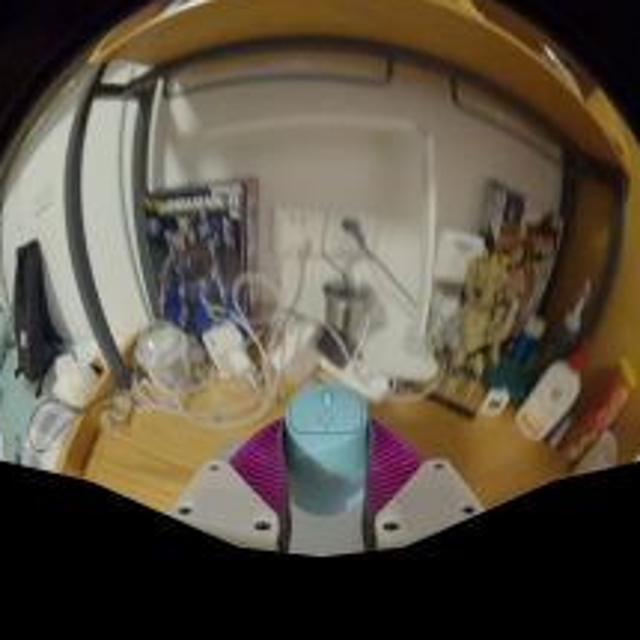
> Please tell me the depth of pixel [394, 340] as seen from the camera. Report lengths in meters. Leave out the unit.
0.51
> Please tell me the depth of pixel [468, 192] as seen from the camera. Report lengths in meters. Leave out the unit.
0.38
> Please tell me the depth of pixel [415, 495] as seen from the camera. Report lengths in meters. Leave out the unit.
0.07
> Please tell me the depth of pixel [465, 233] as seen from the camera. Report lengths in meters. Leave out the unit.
0.42
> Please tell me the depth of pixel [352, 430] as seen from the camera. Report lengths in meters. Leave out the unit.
0.13
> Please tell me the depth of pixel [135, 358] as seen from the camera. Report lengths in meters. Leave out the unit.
0.40
